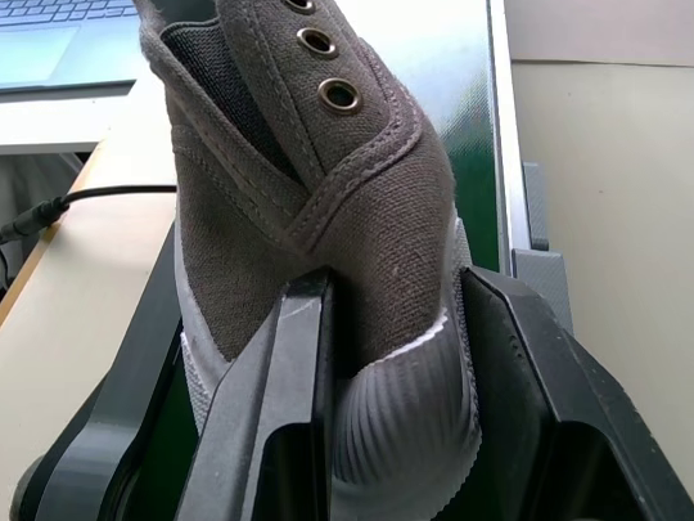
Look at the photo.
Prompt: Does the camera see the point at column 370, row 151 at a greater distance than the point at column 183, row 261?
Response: No

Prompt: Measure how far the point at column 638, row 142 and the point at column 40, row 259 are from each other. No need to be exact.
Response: Roughly 29cm in a straight line.

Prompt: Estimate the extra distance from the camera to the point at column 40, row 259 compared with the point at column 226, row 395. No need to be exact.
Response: My estimate is 17cm.

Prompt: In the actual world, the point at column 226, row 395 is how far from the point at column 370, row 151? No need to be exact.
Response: They're about 4cm apart.

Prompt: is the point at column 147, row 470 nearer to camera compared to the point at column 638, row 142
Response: Yes

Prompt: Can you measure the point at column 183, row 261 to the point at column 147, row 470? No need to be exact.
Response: Roughly 5cm in a straight line.

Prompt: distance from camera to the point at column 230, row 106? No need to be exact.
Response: About 9cm.

